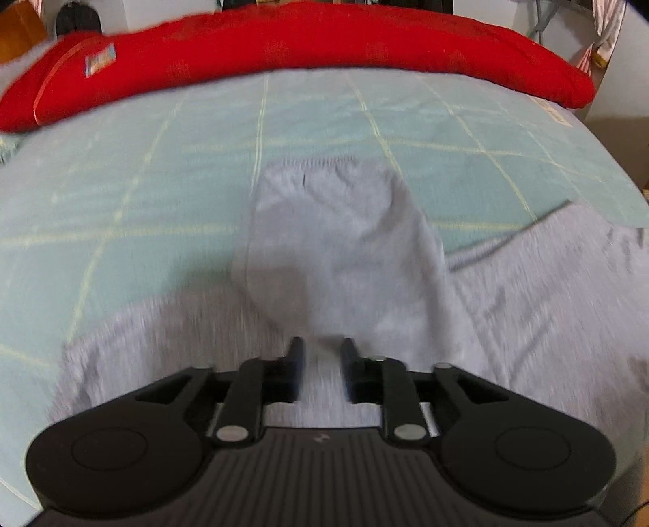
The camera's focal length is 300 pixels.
**Question:** From this vantage point, how far off is the surface at (428,147)?
**Answer:** The surface at (428,147) sits about 36.0 cm away.

**Question:** Estimate the distance between the camera and the surface at (168,76).
**Answer:** Roughly 46.5 cm.

**Question:** Is the surface at (158,173) nearer to the camera than the surface at (499,126), or the other way round?
**Answer:** Going with the surface at (158,173).

**Question:** How much distance separates the camera from the surface at (454,134)?
**Answer:** It's 38.7 cm away.

**Question:** Let me know the depth of the surface at (368,241).
**Answer:** I'd say 26.4 cm.

**Question:** How far apart, point to point, are the surface at (88,361) and the surface at (168,76)?
**Answer:** approx 56.6 cm

**Question:** How far does the camera sit from the surface at (88,361)?
**Answer:** Looks like 18.9 cm.

**Question:** How far is the surface at (368,241) away from the surface at (499,126)?
**Answer:** My estimate is 39.2 cm.

